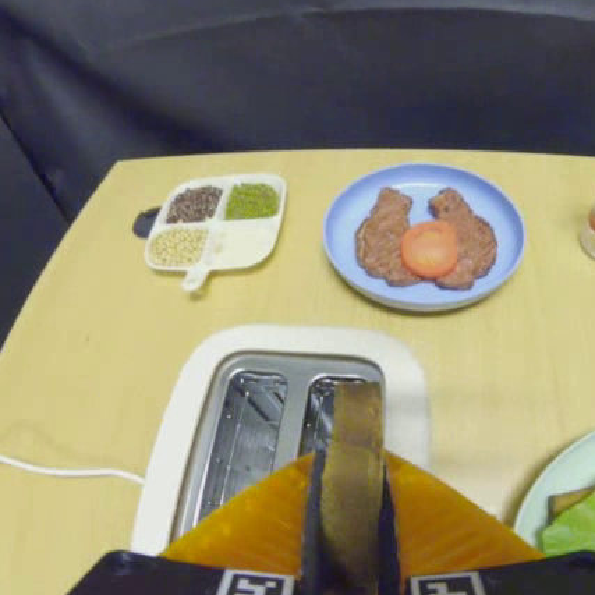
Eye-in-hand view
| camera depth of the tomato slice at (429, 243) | 43.4 centimeters |
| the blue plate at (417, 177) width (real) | 20.7 centimeters |
